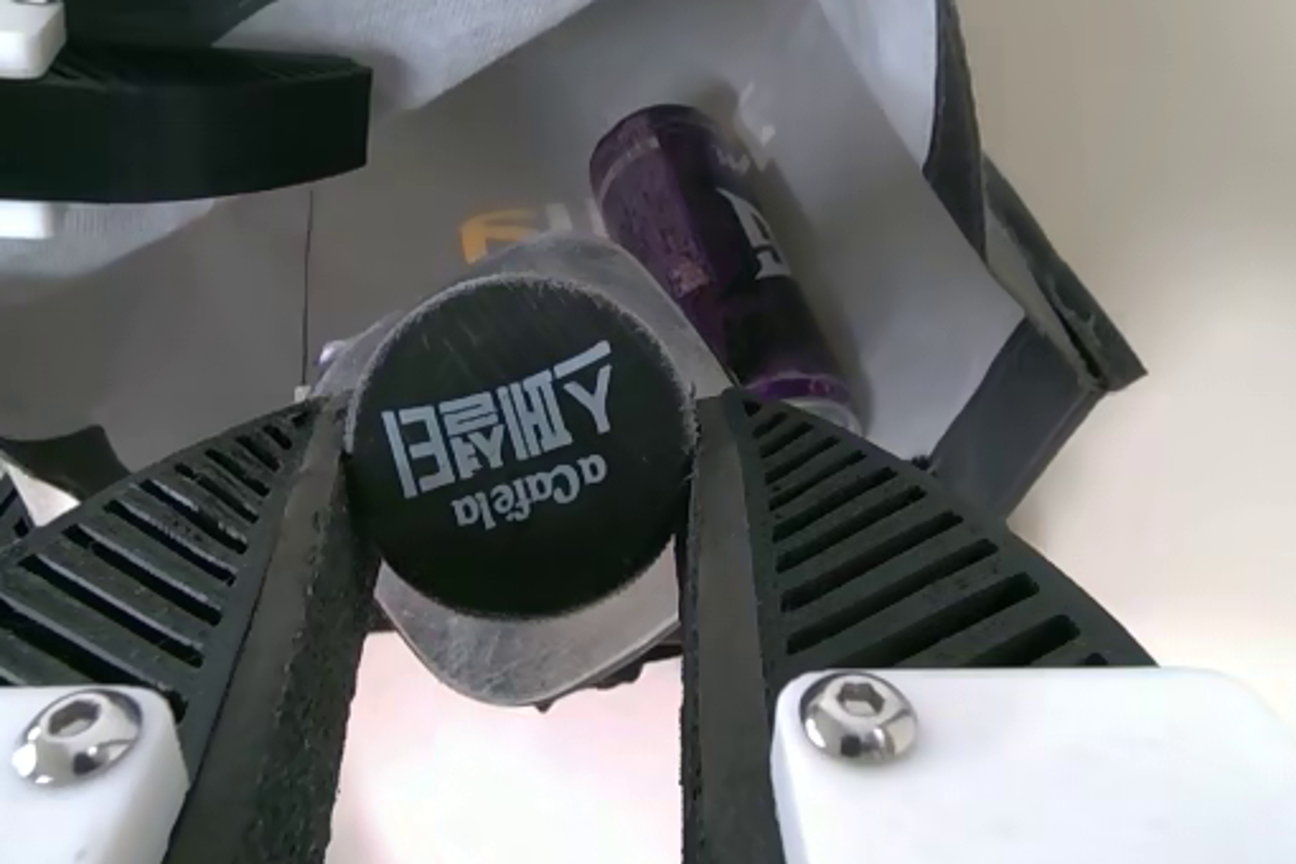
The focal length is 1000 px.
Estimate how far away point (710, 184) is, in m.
0.349
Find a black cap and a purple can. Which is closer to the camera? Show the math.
Black cap: at (522, 423), depth ~ 10.8 cm
Purple can: at (674, 181), depth ~ 35.0 cm
Depths: 10.8 < 35.0
Closer to the camera: black cap
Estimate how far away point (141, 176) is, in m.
0.185
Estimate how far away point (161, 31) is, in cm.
20.1
